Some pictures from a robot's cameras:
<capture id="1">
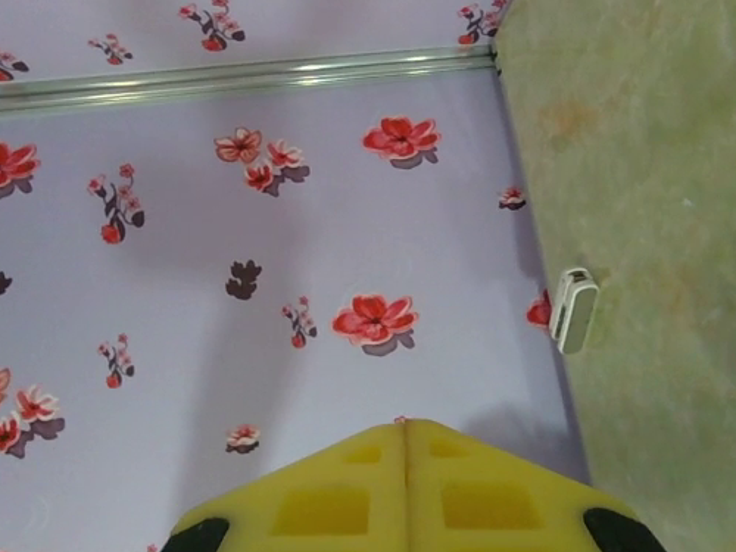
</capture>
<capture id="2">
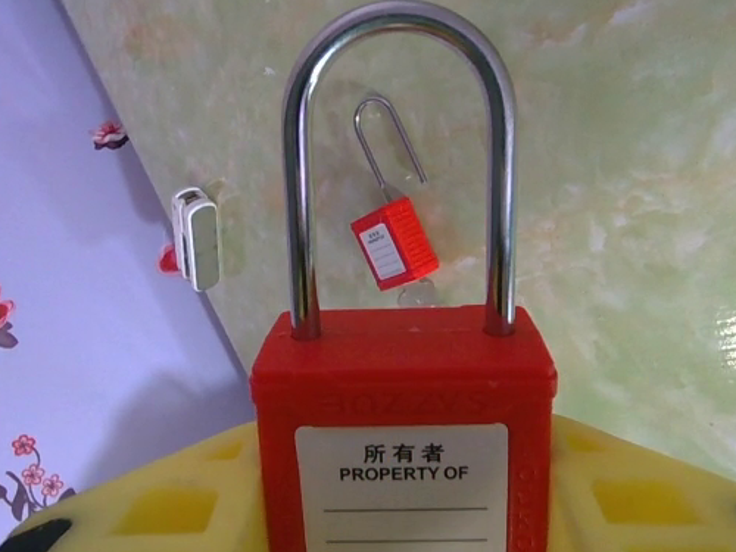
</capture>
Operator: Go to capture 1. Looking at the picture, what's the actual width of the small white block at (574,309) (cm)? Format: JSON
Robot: {"estimate_cm": 5}
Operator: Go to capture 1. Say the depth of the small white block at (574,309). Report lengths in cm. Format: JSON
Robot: {"estimate_cm": 61}
